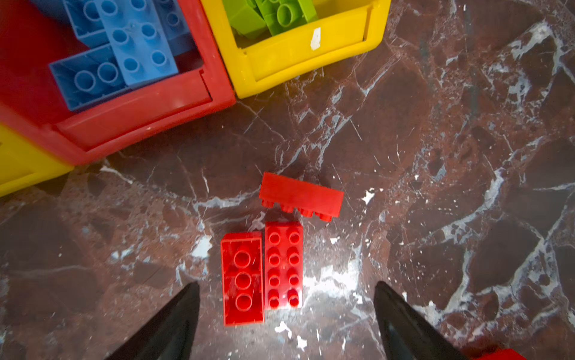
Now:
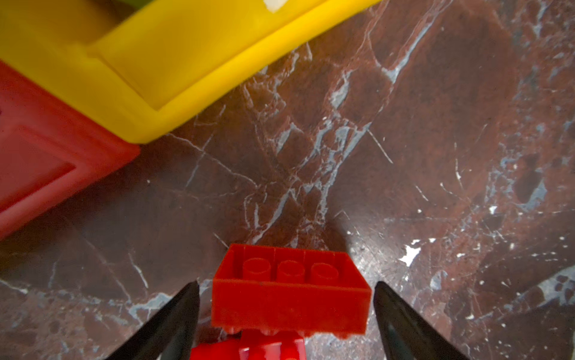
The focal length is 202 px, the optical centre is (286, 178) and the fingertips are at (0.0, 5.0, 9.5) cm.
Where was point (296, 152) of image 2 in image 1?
[309, 124]
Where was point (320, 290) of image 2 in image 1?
[318, 187]
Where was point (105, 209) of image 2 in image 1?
[193, 139]
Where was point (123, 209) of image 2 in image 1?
[204, 141]
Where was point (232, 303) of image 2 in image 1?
[272, 186]
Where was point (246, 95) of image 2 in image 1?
[286, 88]
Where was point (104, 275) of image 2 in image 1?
[183, 179]
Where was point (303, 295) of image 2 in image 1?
[310, 189]
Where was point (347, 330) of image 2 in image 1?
[330, 212]
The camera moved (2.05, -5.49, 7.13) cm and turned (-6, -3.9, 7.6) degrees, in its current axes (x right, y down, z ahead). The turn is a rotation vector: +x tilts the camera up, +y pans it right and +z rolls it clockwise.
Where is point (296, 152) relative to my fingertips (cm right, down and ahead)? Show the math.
Same point in image 1: (309, 124)
Lens distortion: small, but non-square pixels can throw off triangulation
Depth by eye ≈ 10.4 cm
Right of the camera = (x - centre x) * depth / focal length = (296 - 286) * 10.4 / 202 = 0.5 cm
Down from the camera = (y - centre y) * depth / focal length = (152 - 178) * 10.4 / 202 = -1.3 cm
Offset = (right, down, depth) - fingertips = (0.5, -1.3, 10.4) - (0.0, 5.0, 9.5) = (0.5, -6.3, 0.9) cm
Between the fingers? no
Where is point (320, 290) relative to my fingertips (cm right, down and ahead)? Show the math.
Same point in image 1: (318, 187)
Lens distortion: small
Corrected for the turn = (318, 187) rotated by (6, 3.9, -7.6) degrees = (332, 161)
Shift in y = 161 - 290 = -129 px
Pixels from centre = 161 - 178 = -17 px
Depth = (focal length * move down - pixels from centre * move ahead) / shift = (202 * (-5.49) - (-17) * 7.13) / (-129) = (-1108.98 - (-121.21)) / (-129) = -987.77 / (-129) = 7.7 cm
Right of the camera ≈ 1.3 cm
Down from the camera ≈ 4.0 cm
Offset = (right, down, depth) - fingertips = (1.3, 4.0, 7.7) - (0.0, 5.0, 9.5) = (1.3, -1.0, -1.8) cm
Between the fingers? maybe
